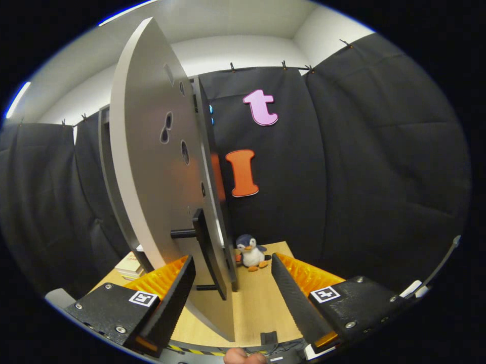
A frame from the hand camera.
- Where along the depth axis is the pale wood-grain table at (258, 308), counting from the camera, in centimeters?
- Roughly 42.9 cm from the viewpoint.
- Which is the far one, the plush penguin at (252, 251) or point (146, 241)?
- The plush penguin at (252, 251).
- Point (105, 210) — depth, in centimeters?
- It's roughly 87.6 cm from the lens.
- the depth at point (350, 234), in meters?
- Depth: 0.838 m.
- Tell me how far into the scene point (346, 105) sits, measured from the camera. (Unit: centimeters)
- It's 71.5 cm away.
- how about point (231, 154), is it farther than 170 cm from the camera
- No.
